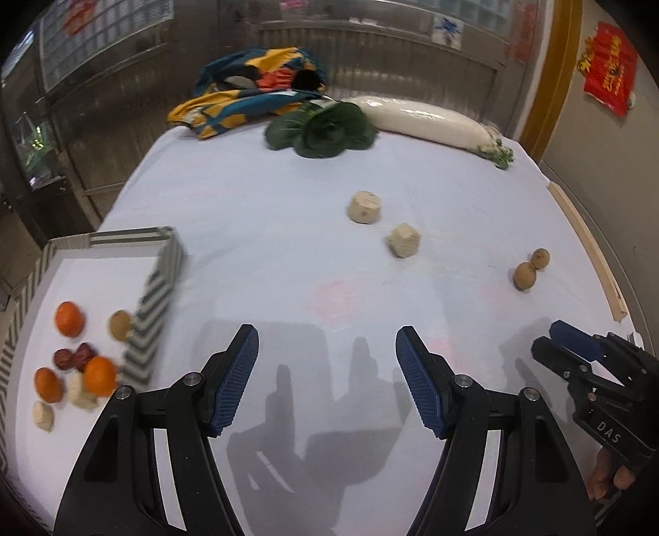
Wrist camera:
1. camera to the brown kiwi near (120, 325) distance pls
Approximately 14.3 cm.
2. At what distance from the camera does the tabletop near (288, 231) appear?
Roughly 23.7 cm.
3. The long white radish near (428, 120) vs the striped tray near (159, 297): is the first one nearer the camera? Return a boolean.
False
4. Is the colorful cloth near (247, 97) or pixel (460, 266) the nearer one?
The closer one is pixel (460, 266).
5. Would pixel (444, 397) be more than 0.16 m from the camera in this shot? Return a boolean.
False
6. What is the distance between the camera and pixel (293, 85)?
I'd estimate 42.2 cm.
